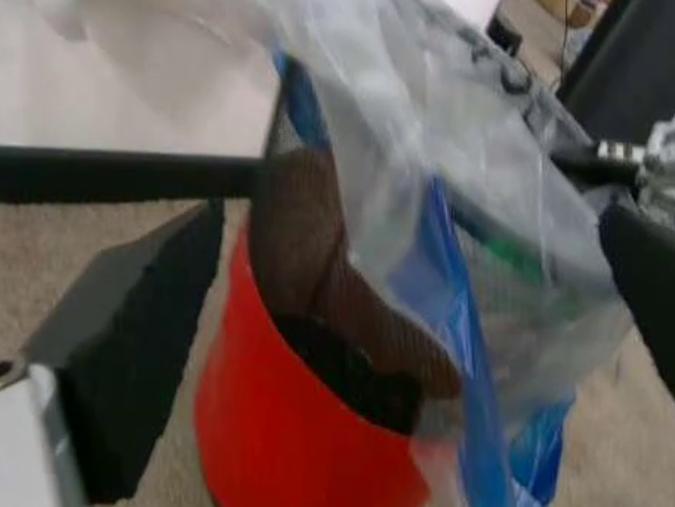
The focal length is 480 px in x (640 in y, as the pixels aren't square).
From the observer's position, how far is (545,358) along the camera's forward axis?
0.572 ft

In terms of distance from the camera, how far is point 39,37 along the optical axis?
16.56 inches

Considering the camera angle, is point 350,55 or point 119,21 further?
point 119,21

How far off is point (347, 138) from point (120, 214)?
0.45m

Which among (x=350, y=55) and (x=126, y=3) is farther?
(x=126, y=3)

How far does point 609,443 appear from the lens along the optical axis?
2.413 feet

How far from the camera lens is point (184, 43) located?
0.49 m

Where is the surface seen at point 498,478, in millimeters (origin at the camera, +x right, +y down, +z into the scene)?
(56, 58, 165)

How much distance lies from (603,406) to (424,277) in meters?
0.78

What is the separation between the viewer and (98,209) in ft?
1.76

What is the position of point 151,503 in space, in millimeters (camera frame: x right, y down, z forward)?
(-149, 150, 406)

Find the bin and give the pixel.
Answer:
(298, 430)

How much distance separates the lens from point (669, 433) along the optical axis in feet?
2.74

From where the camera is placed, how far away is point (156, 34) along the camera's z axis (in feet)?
1.52

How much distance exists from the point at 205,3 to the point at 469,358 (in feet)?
1.25

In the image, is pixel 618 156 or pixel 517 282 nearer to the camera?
pixel 517 282

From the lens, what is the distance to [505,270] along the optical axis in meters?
0.17

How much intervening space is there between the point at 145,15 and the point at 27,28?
0.307 feet
